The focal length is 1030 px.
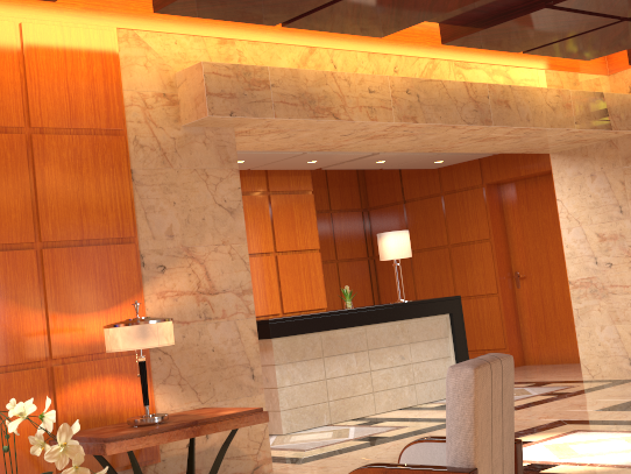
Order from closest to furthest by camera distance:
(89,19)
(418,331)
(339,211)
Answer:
(89,19) < (418,331) < (339,211)

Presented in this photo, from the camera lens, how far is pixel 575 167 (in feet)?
41.1

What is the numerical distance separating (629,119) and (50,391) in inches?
293

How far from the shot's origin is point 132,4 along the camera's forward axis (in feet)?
25.5

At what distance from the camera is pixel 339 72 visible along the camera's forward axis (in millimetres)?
8677

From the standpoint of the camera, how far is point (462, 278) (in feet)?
51.2

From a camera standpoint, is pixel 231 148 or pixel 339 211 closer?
pixel 231 148

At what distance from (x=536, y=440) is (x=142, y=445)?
11.0ft

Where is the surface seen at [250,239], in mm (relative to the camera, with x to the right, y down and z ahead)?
(-830, 28, 13208)

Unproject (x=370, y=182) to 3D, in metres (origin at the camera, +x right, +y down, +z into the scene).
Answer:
(0.90, -0.90, 16.91)

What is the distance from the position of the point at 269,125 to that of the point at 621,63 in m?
5.40

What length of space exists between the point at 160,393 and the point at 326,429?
322cm

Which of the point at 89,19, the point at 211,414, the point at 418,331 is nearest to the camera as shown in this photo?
the point at 211,414

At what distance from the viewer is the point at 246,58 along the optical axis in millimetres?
8478

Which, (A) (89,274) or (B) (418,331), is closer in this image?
(A) (89,274)

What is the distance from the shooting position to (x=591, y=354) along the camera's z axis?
41.0 ft

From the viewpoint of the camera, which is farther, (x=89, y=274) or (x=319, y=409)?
(x=319, y=409)

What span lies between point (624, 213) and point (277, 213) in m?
4.32

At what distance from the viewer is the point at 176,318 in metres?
7.70

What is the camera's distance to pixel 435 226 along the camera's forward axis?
1592 cm

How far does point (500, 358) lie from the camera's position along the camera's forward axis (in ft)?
14.3

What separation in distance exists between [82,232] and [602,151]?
7172 mm

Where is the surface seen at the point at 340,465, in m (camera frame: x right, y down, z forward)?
(0.19, 1.76, 8.06)
